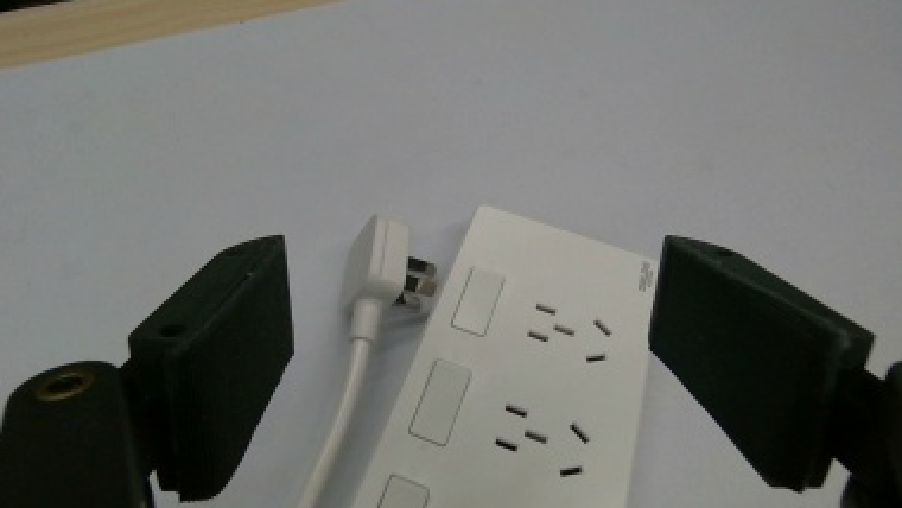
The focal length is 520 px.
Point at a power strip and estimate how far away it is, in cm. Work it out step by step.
Location: (499, 468)
Opposite edges: (409, 374), (632, 448)
Size in the image = sqrt((632 - 409)^2 + (448 - 374)^2) = 235 px
Actual size: about 8.4 cm
Distance from the camera = focal length * actual size / size in the image = 520 * 8.4 / 235 = 18.6 cm
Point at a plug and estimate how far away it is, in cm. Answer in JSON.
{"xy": [388, 278], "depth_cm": 20.4}
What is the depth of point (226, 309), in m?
0.079
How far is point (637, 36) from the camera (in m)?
0.349
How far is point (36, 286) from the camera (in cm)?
22.9
